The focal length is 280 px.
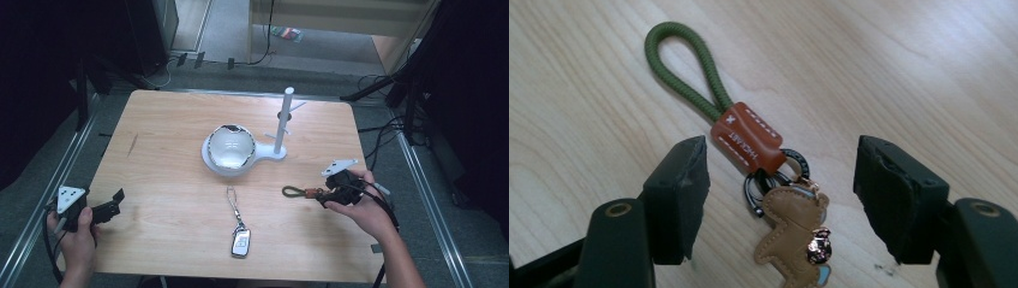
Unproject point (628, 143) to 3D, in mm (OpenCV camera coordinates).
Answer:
(-71, 0, 144)

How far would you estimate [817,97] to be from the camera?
16.6 centimetres

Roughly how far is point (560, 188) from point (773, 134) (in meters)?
0.109

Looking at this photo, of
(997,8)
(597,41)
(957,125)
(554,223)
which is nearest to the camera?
(554,223)

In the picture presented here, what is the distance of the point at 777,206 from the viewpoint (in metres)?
0.138

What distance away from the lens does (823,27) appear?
0.578 ft

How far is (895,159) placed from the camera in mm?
82

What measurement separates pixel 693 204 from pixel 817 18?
0.148 meters

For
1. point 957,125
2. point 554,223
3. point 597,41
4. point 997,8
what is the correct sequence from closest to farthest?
point 554,223, point 597,41, point 957,125, point 997,8

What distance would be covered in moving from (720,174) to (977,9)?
216mm

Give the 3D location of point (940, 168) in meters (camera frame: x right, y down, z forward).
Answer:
(0.108, 0.015, 0.170)

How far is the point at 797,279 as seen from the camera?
140 millimetres

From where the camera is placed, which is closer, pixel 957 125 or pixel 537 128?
pixel 537 128

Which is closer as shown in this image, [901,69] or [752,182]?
[752,182]

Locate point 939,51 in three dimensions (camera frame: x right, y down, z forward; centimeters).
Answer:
(11.9, -6.3, 18.7)

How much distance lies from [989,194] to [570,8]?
0.890 feet

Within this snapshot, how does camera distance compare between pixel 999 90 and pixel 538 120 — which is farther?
pixel 999 90

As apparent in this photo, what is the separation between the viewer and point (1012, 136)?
0.601 feet

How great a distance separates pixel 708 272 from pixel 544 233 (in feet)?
0.264

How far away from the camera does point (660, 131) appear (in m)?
0.148

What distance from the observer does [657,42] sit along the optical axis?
154 millimetres

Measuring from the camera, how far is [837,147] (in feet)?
0.532

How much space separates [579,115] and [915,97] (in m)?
0.197
